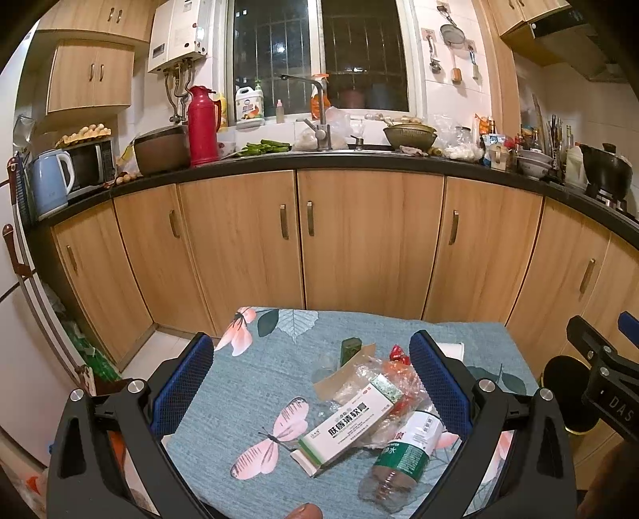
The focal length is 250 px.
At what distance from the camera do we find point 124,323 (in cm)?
91.6

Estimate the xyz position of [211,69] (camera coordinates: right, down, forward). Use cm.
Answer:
(-57.9, -112.5, 95.4)

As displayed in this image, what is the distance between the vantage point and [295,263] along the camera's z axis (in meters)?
0.780

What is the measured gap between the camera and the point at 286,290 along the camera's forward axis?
0.834 m

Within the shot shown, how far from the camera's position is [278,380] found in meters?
0.386

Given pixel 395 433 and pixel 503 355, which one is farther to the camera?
pixel 503 355

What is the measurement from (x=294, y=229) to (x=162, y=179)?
52.1cm

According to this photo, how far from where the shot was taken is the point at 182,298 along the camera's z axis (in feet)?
3.147

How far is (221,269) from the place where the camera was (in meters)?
0.842

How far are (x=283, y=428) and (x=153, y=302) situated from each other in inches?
40.81

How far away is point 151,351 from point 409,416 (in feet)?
4.082

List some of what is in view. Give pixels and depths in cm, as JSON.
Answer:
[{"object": "bottle", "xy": [403, 451], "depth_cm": 20.9}, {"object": "box", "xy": [340, 429], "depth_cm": 26.1}]

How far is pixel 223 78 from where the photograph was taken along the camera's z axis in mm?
1044

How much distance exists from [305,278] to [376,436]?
1.973 ft

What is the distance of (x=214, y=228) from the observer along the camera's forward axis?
2.524 ft

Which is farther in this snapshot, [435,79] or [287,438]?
[435,79]

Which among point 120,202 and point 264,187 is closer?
point 264,187

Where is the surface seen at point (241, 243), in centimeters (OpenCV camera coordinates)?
(-23.8, -8.0, 77.8)
